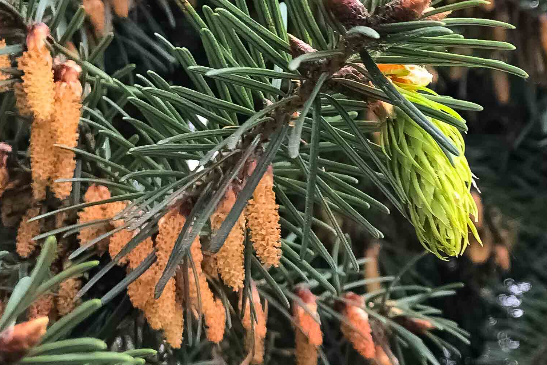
Query: Is the pollen-bearing catkin seen at column 66, row 131 nearer than 9 cm to the camera or not? (yes/no)
Result: no
Query: Is the reddish brown bud seen at column 404, row 8 nearer than 9 cm to the camera or not? (yes/no)
Result: no
Query: Is the spot at column 87, row 190 nearer than 27 cm to the camera or not? (yes/no)
Result: yes
Query: Is the spot at column 194, row 150 nearer than 40 cm to the camera or not? (yes/no)
Result: yes
